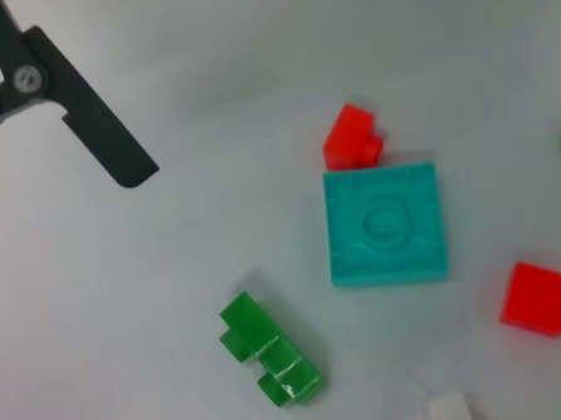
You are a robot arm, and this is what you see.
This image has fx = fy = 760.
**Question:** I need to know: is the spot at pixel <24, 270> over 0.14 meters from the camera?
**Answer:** Yes.

